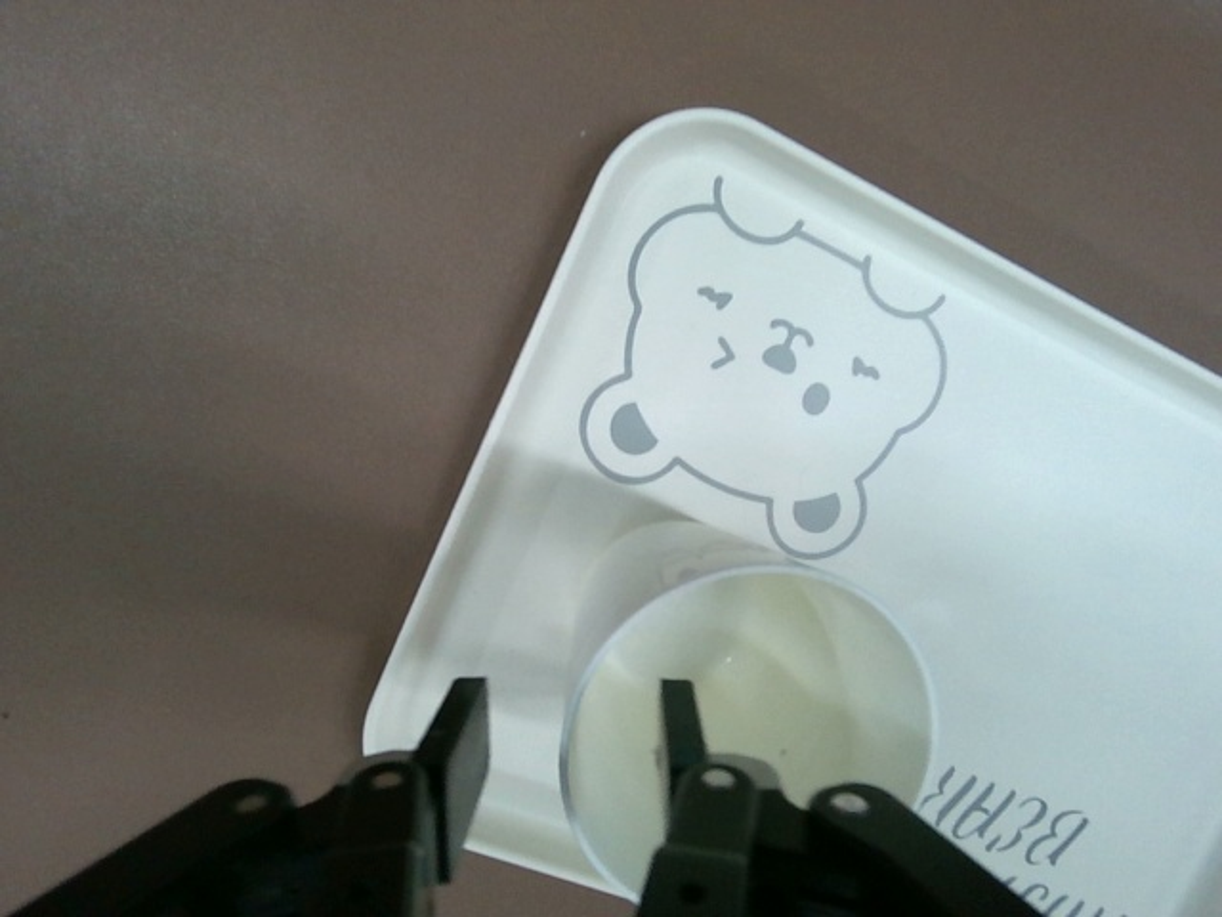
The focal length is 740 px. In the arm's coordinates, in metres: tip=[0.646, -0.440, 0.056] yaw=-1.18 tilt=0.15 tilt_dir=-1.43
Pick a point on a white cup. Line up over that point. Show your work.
White cup: pixel (812, 686)
Going straight down, the gripper lands at: (570, 746)
Gap right in the picture ≈ 0.066 m
Gap up in the picture ≈ -0.001 m
Picture right, in the arm's axes = (cos(yaw), sin(yaw)) = (cos(-1.18), sin(-1.18)) = (0.381, -0.925)
Picture up, in the arm's axes = (-sin(yaw), cos(yaw)) = (0.925, 0.381)
Move = gap right * picture right + gap up * picture up = 0.066 * (0.381, -0.925) + (-0.001) * (0.925, 0.381) = (0.024, -0.061) m
Target = tip + move = (0.646, -0.440) + (0.024, -0.061) = (0.670, -0.501) m
Length of the move = sqrt(0.024^2 + (-0.061)^2) = 0.066 m
Already lined up (within 0.02 m)? 0.066 >= 0.02, so no
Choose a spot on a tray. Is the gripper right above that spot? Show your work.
Tray: pixel (770, 354)
Going straight down, the gripper lands at: (570, 746)
Gap right in the picture ≈ 0.064 m
Gap up in the picture ≈ 0.086 m
Picture right, in the arm's axes = (cos(yaw), sin(yaw)) = (cos(-1.18), sin(-1.18)) = (0.381, -0.925)
Picture up, in the arm's axes = (-sin(yaw), cos(yaw)) = (0.925, 0.381)
Move = gap right * picture right + gap up * picture up = 0.064 * (0.381, -0.925) + 0.086 * (0.925, 0.381) = (0.104, -0.026) m
Target = tip + move = (0.646, -0.440) + (0.104, -0.026) = (0.750, -0.466) m
Length of the move = sqrt(0.104^2 + (-0.026)^2) = 0.107 m
Lined up (within 0.02 m)? 0.107 >= 0.02, so no
